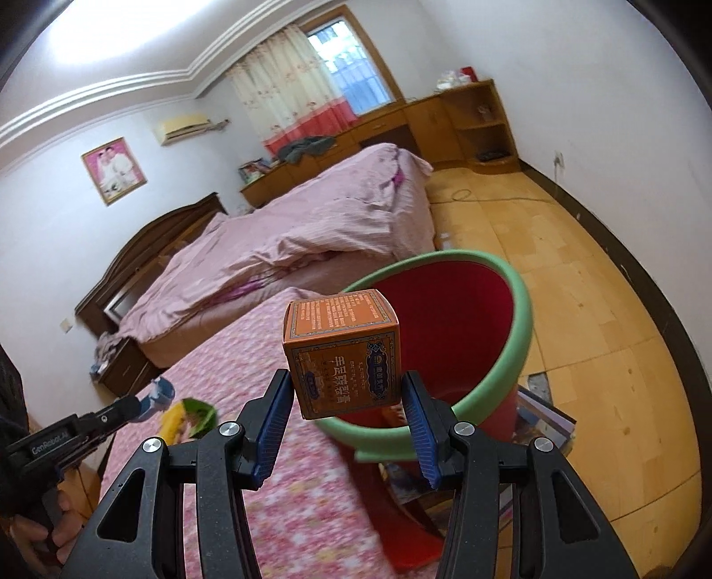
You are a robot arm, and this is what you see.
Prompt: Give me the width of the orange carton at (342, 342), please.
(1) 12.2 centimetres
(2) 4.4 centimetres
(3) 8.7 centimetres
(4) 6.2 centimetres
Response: 2

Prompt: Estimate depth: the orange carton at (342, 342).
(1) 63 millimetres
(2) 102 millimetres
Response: 2

